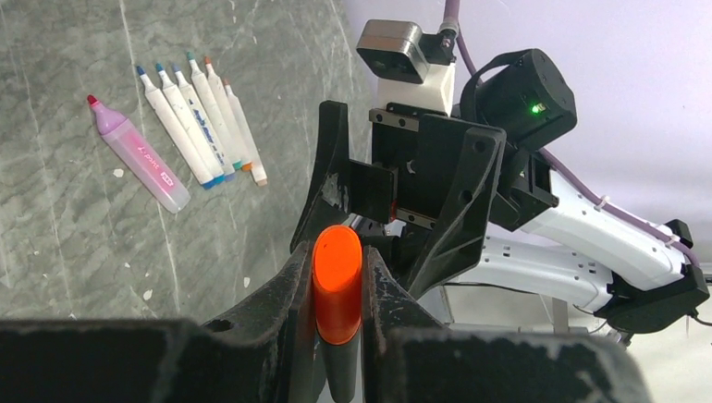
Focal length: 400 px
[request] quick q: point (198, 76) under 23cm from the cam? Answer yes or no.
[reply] No
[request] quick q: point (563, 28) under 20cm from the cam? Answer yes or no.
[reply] No
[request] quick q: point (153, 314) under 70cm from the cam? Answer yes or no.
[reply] Yes
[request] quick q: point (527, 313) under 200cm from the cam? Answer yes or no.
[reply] Yes
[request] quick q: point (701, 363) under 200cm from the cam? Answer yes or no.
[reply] Yes
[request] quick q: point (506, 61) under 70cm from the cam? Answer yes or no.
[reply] Yes
